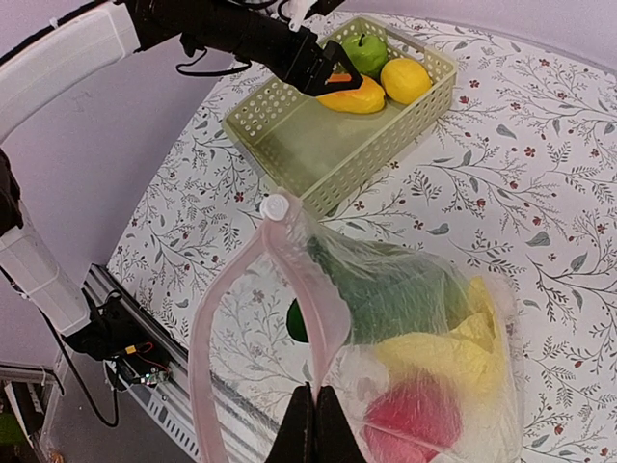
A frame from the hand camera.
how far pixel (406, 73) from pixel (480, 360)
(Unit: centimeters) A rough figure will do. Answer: My estimate is 37 cm.
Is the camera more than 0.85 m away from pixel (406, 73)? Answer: no
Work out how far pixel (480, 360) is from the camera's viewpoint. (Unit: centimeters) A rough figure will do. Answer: The depth is 22 cm.
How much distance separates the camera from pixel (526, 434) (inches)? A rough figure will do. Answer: It's 10 in away.
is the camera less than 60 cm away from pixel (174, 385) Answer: yes
